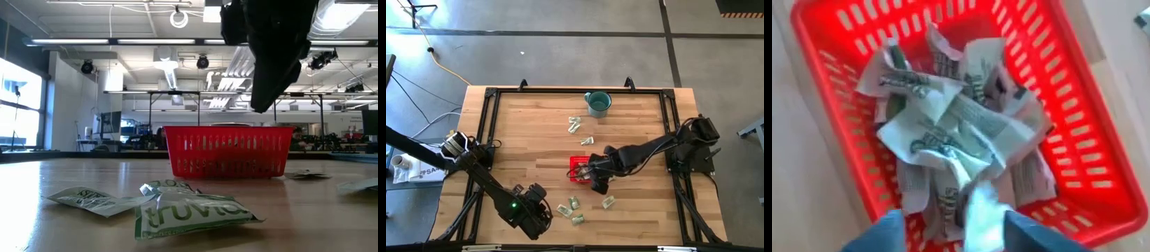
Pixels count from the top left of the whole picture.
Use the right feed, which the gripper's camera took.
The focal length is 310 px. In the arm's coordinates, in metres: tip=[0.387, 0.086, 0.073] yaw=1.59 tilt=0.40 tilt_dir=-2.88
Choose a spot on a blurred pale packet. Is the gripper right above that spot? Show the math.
Blurred pale packet: pixel (984, 202)
Where the gripper would land: (958, 208)
Offset right in the image ~ 0.013 m
Offset up in the image ~ 0.004 m
Image right, in the arm's axes = (cos(yaw), sin(yaw)) = (cos(1.59), sin(1.59)) = (-0.019, 1.000)
Image up, in the arm's axes = (-sin(yaw), cos(yaw)) = (-1.000, -0.019)
Move = offset right * image right + offset up * image up = 0.013 * (-0.019, 1.000) + 0.004 * (-1.000, -0.019) = (-0.004, 0.013) m
Target = tip + move = (0.387, 0.086) + (-0.004, 0.013) = (0.383, 0.099) m
Distance to move = sqrt((-0.004)**2 + 0.013**2) = 0.014 m
Lined up (within 0.02 m)? 0.014 < 0.02, so yes
